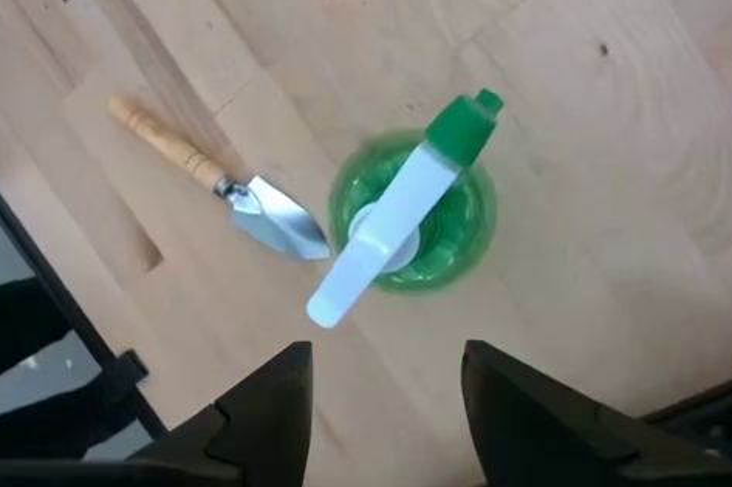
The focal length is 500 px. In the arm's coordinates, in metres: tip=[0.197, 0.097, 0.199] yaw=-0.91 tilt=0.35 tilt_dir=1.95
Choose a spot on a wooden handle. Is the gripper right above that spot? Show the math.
Wooden handle: at (129, 112)
Spot straight below the gripper: (468, 222)
Gap right in the image ≈ -0.223 m
Gap up in the image ≈ 0.065 m
Image right, in the arm's axes = (cos(yaw), sin(yaw)) = (cos(-0.91), sin(-0.91)) = (0.614, -0.790)
Image up, in the arm's axes = (-sin(yaw), cos(yaw)) = (0.790, 0.614)
Move = gap right × image right + gap up × image up = -0.223 × (0.614, -0.790) + 0.065 × (0.790, 0.614) = (-0.086, 0.216) m
Target = tip + move = (0.197, 0.097) + (-0.086, 0.216) = (0.111, 0.313) m
Length of the move = √((-0.086)² + 0.216²) = 0.232 m
Lined up (within 0.02 m)? 0.232 ≥ 0.02, so no
